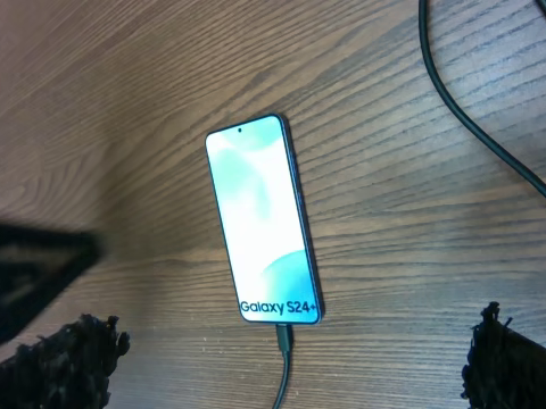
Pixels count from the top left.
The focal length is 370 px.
[request] From where this photo was taken, how far away is the phone in metres? Leave out the unit.
[reply] 0.281
[request] What's the overall length of the phone in metres? Leave out the unit.
[reply] 0.157
